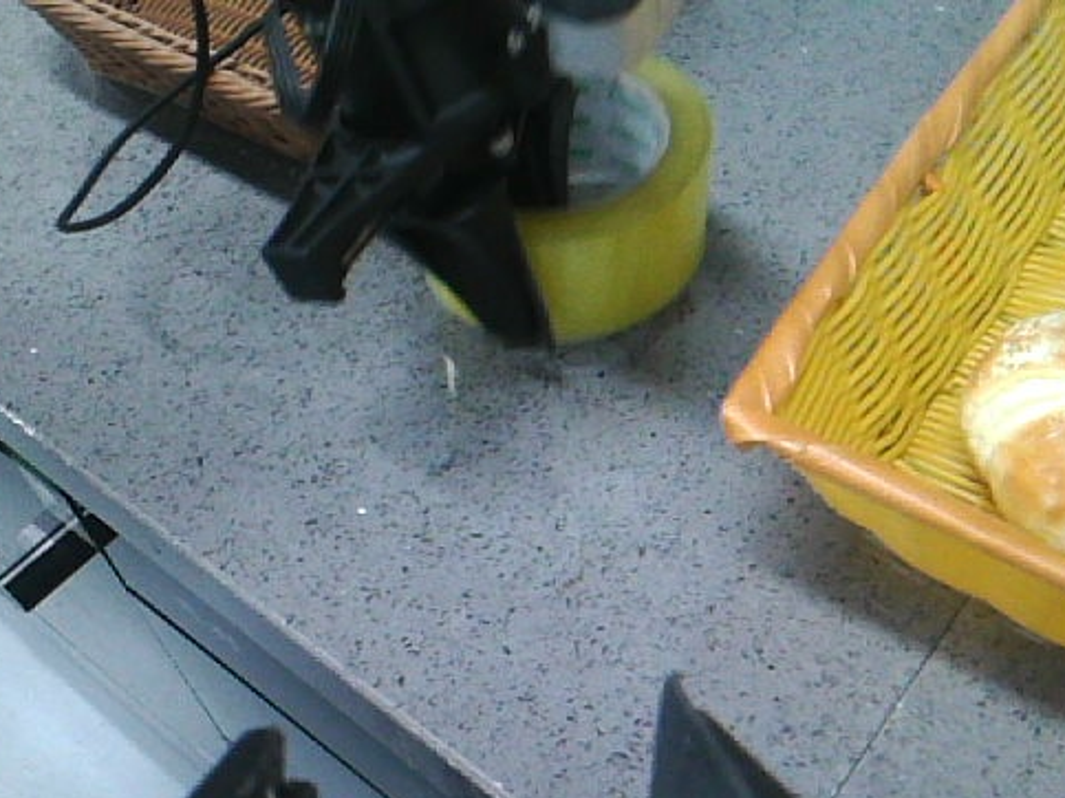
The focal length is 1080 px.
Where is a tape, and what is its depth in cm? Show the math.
Location: (616, 254)
Opposite edges: (587, 92), (661, 306)
Size in the image = sqrt((661 - 587)^2 + (306 - 92)^2) = 226 px
True size ≈ 7.8 cm
Depth = focal length * true size / size in the image = 1080 * 7.8 / 226 = 37.3 cm
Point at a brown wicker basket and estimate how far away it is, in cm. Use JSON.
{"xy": [140, 42], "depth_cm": 44.7}
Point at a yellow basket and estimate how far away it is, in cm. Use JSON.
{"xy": [1017, 208], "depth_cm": 40.5}
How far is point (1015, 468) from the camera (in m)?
0.312
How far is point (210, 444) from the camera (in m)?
0.405
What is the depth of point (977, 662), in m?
0.329
